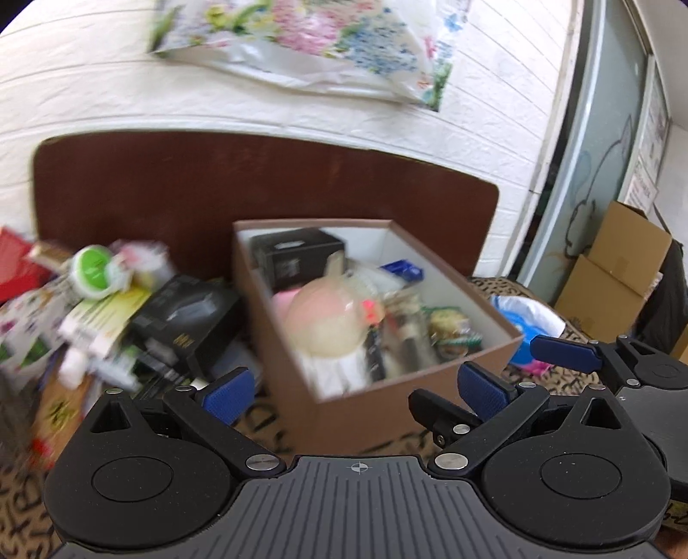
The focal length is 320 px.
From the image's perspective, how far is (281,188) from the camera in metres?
0.432

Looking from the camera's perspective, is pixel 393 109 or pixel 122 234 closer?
pixel 122 234

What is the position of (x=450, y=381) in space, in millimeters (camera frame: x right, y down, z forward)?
(90, 87, 292)

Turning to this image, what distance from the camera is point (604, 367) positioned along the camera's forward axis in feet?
0.480

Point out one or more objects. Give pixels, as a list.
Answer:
- brown box (413, 383)

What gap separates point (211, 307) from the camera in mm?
317

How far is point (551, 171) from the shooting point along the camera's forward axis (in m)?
0.793

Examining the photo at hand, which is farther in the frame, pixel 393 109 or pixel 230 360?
pixel 393 109

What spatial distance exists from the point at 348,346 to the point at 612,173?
1.488 m

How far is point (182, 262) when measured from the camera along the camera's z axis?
1.357 ft

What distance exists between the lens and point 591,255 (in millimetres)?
1067

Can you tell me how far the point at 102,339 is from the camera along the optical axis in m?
0.250

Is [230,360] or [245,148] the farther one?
[245,148]

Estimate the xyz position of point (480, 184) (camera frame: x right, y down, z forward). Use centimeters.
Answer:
(26.0, -22.5, 61.2)

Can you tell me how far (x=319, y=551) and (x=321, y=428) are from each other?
203 mm

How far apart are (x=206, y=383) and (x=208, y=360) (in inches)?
0.97

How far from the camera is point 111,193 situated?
31.2 centimetres

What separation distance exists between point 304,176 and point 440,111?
30.2cm
